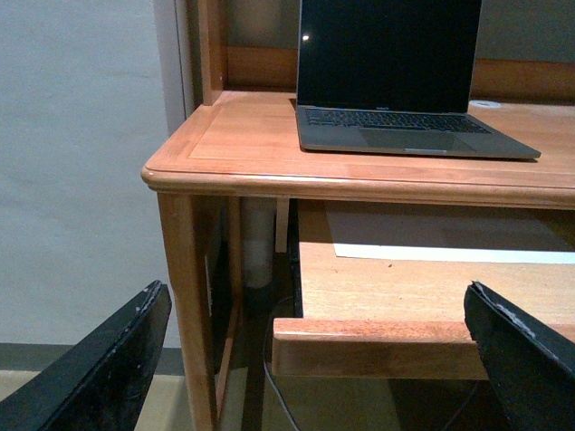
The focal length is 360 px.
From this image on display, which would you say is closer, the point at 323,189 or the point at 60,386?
the point at 60,386

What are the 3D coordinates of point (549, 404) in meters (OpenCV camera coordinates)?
(0.054, 0.039, 0.073)

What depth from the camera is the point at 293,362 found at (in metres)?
0.28

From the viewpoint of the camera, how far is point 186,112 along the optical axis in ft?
2.25

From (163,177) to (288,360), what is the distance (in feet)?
0.72

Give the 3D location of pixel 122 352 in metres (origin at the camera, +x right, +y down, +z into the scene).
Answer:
(-0.035, 0.029, 0.075)

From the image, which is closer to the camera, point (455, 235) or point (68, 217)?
point (455, 235)

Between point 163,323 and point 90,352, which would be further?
point 163,323

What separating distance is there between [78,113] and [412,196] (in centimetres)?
56.8

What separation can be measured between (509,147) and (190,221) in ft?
1.37

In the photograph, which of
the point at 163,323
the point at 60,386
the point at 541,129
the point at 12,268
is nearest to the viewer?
the point at 60,386

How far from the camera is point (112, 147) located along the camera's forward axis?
65.0 centimetres

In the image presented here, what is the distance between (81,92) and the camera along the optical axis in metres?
0.60

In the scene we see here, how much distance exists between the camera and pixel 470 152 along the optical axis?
44.5cm

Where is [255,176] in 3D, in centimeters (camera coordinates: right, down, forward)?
(-3.3, -4.0, 37.4)

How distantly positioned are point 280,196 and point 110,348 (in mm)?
318

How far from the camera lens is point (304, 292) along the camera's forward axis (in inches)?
13.34

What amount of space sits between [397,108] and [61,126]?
588mm

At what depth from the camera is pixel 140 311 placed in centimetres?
8.4

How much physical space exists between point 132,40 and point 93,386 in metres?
0.62

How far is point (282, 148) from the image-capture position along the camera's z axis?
44.8cm

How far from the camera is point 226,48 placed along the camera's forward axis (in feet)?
2.47

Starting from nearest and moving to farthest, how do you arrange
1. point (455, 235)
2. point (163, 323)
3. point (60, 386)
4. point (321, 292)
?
point (60, 386) < point (163, 323) < point (321, 292) < point (455, 235)
